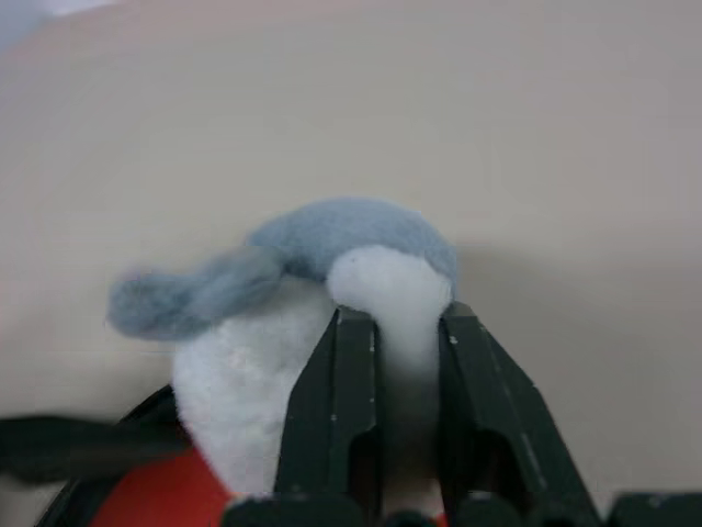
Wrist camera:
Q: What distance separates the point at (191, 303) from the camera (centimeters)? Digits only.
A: 8.9
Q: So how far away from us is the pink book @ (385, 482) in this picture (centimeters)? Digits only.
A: No pink book in view
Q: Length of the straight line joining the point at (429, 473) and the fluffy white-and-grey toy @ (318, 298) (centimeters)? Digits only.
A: 4.1
